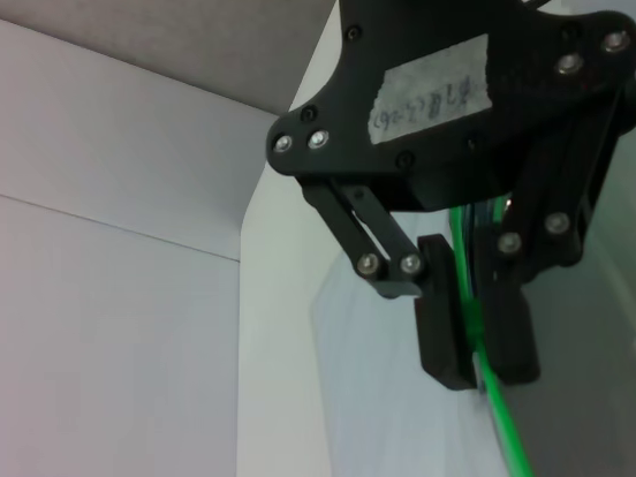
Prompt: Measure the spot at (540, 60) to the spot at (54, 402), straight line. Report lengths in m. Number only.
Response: 0.643

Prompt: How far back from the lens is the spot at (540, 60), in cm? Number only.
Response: 15.8

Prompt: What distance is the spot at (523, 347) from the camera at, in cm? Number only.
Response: 15.5

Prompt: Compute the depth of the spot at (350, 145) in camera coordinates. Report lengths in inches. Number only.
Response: 7.0

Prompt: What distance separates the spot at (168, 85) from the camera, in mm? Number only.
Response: 1173

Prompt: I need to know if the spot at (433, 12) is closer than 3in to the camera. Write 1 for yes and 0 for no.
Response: 0

